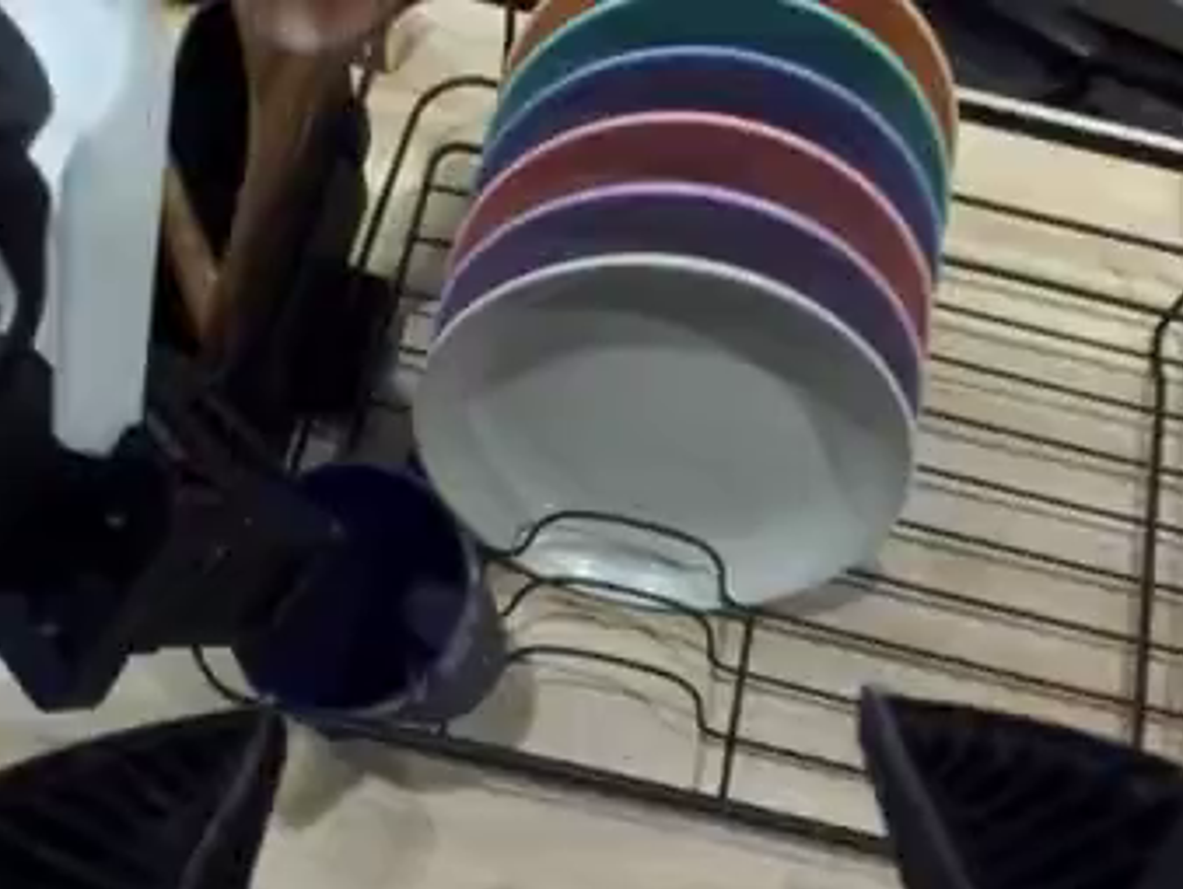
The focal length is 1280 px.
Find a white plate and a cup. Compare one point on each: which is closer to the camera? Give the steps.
White plate: pixel (652, 390), depth ≈ 44.8 cm
Cup: pixel (379, 645), depth ≈ 40.2 cm
Compare the depths: 40.2 < 44.8
Answer: cup
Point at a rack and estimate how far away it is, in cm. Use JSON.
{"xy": [1055, 582], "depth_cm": 54.7}
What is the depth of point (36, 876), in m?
0.138
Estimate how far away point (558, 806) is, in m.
0.498
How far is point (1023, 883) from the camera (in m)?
0.134
